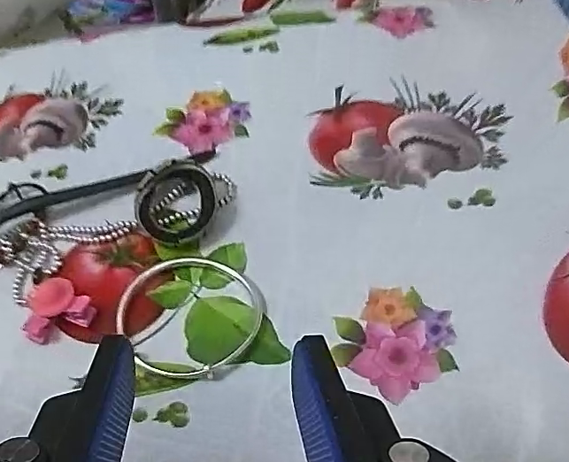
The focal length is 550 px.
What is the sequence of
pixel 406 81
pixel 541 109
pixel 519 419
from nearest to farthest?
pixel 519 419 → pixel 541 109 → pixel 406 81

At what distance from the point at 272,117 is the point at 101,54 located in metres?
0.156

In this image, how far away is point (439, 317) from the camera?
237 millimetres

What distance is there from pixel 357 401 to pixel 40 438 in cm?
5.8

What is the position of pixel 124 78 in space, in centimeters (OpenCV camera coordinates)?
(-11.0, -10.6, 35.6)

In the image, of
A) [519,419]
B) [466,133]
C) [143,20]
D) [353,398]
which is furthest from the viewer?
[143,20]

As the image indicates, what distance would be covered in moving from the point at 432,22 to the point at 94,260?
281mm

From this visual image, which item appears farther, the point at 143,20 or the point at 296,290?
the point at 143,20

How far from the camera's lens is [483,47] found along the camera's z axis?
0.326 m

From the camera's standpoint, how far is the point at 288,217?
278 millimetres

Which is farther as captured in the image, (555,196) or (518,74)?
(518,74)

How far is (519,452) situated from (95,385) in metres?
0.170

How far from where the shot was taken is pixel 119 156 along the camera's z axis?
311mm

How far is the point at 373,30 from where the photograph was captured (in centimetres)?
36.1

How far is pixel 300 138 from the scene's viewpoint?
1.016 ft

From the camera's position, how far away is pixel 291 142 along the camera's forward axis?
0.308 meters

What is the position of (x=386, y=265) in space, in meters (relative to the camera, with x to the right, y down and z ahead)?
(0.049, 0.016, 0.256)

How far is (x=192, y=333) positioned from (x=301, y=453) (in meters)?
0.074

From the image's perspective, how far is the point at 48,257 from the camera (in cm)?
27.0

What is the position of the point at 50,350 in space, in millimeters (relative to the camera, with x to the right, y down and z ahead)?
(-109, 58, 237)

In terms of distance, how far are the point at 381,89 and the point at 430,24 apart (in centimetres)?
8.2

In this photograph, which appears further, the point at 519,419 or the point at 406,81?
the point at 406,81

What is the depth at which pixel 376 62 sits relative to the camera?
0.343m
